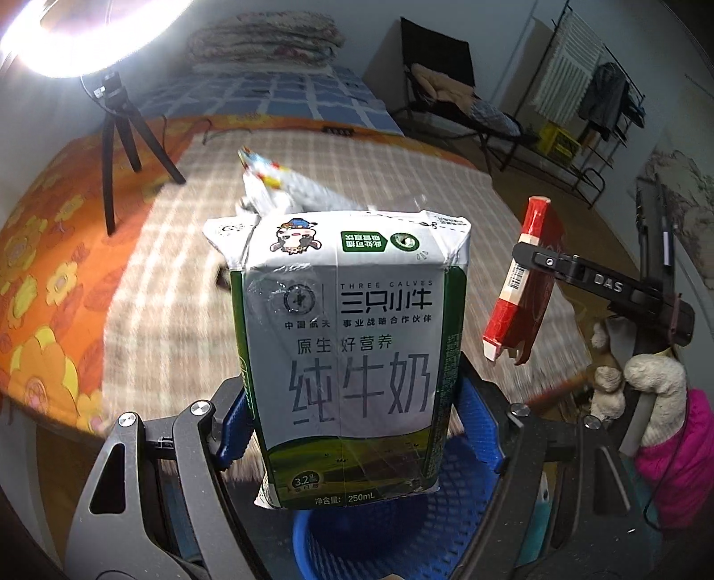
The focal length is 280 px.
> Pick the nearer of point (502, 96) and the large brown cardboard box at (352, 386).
Not visible
> Point to a white wrapper, then give the depth in mm.
(285, 188), 278 millimeters
